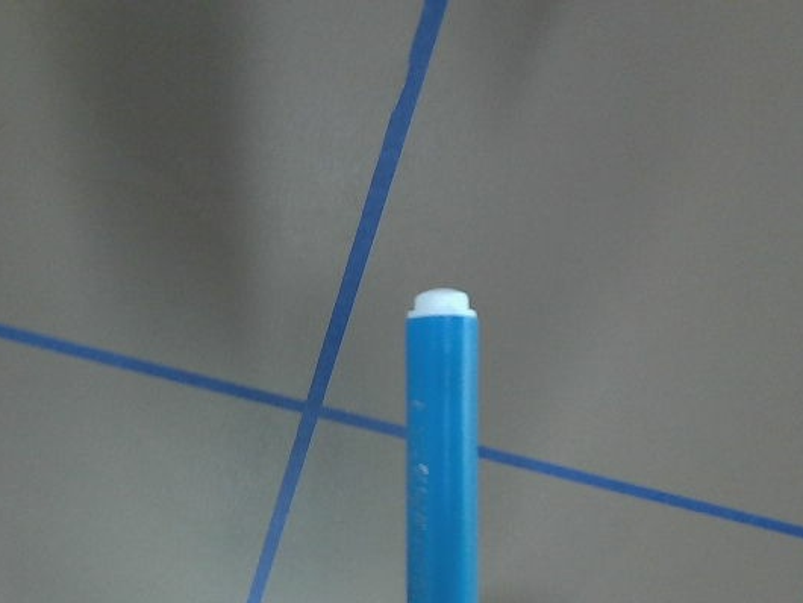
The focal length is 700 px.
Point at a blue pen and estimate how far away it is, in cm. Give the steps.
Position in the image: (443, 324)
Edge pixels: (408, 508), (476, 508)
Size in the image = 476 − 408 = 68 px
Actual size ≈ 1.3 cm
Depth = focal length × actual size ÷ size in the image = 700 × 1.3 ÷ 68 = 13.4 cm
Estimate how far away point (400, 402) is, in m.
0.455
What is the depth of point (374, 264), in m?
0.397
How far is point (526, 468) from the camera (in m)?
0.480
